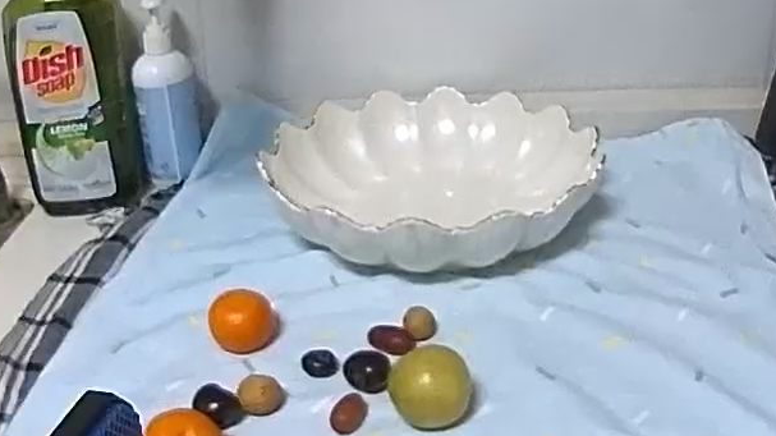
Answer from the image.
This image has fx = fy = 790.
If a lamp at the camera lit two equally pale objects, which would get less light, the green fruit seen at (428, 380) or the dish soap bottle seen at (67, 63)?

The dish soap bottle.

A vertical partition drawn in the image halfway between the dish soap bottle seen at (67, 63) and the green fruit seen at (428, 380) splits the picture in two. Which part holds the dish soap bottle seen at (67, 63): right or left?

Left.

If a scanner swept across the photo starting from its right edge, which would it reach first, the dish soap bottle seen at (67, 63) or the green fruit seen at (428, 380)?

The green fruit.

If the green fruit seen at (428, 380) and the dish soap bottle seen at (67, 63) swapped places, would the green fruit seen at (428, 380) end up closer to the camera than it is now?

No.

